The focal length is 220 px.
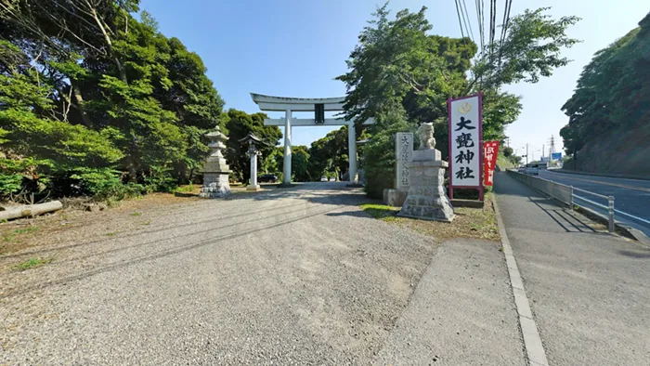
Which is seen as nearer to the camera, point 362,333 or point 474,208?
point 362,333

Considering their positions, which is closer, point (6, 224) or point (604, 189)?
point (6, 224)

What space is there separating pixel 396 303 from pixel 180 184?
46.8ft

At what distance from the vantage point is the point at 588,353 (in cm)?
159

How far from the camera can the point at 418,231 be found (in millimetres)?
4699

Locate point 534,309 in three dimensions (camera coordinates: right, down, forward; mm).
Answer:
(2061, 1247, 2123)

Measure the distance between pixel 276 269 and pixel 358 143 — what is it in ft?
51.1

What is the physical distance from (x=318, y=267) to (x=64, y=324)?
95.9 inches

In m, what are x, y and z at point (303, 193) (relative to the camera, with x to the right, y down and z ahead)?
(-1.15, 0.56, 11.39)

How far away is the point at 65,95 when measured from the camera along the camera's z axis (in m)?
8.76

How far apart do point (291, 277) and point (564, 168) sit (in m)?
52.5

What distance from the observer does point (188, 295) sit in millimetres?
2314

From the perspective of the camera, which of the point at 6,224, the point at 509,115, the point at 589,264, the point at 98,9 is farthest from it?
the point at 509,115

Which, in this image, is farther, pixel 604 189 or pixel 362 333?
pixel 604 189

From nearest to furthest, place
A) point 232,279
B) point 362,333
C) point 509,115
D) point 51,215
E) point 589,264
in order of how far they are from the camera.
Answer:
point 362,333
point 232,279
point 589,264
point 51,215
point 509,115

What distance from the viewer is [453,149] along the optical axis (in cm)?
702

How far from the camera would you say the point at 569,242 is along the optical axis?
161 inches

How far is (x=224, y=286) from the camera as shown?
8.20 feet

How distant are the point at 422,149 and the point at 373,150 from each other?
9.40ft

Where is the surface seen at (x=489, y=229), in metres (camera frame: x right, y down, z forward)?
(3.73, 1.06, 4.88)

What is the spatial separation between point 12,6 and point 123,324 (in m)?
12.7

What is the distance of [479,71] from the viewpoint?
9.87 metres

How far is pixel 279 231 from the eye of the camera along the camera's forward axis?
468 centimetres
